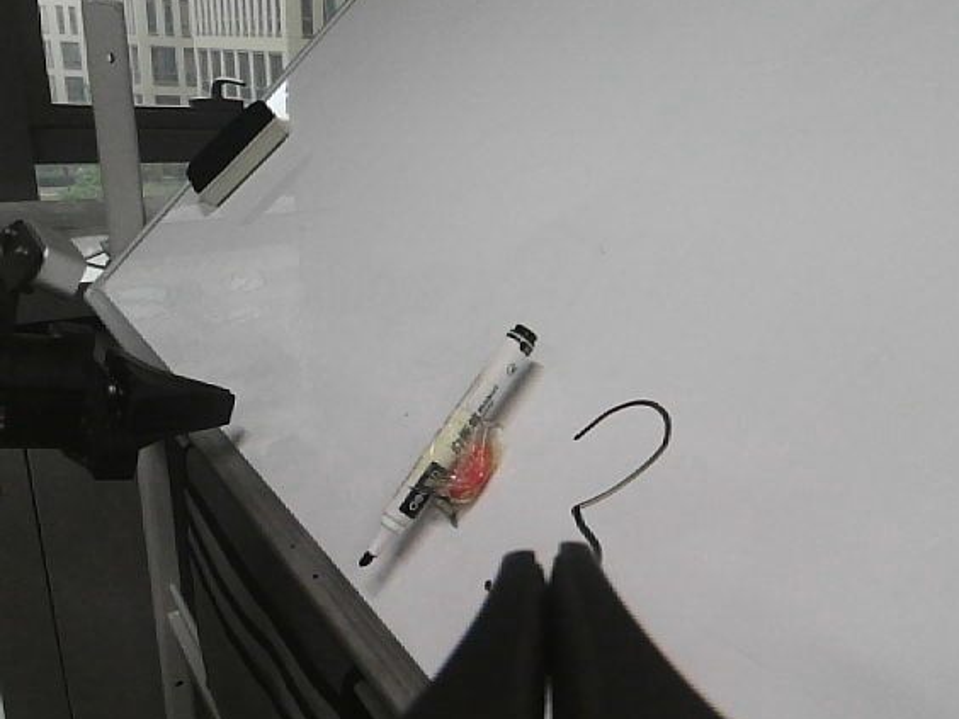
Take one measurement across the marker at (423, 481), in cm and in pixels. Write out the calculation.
Real span ≈ 13.7 cm
Opposite edges: (364, 565), (531, 331)
Span in pixels = sqrt((531 - 364)^2 + (565 - 331)^2) = 287 px
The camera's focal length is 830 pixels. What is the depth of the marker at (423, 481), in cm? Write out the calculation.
Depth = focal length * real span / span in pixels = 830 * 13.7 / 287 = 39.6 cm
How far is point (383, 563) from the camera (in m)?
0.411
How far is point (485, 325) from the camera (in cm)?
47.3
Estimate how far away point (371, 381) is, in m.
0.509
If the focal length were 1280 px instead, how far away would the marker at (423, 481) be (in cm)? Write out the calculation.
Depth = focal length * real span / span in pixels = 1280 * 13.7 / 287 = 61.1 cm
